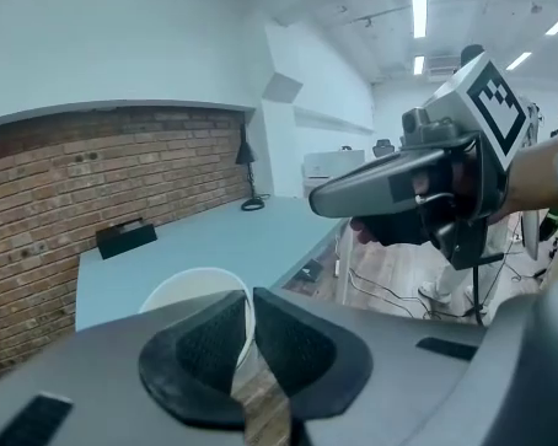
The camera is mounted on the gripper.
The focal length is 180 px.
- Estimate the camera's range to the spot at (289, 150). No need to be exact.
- 145 cm
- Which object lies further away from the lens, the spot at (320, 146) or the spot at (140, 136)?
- the spot at (320, 146)
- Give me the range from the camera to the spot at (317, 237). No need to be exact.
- 67 cm
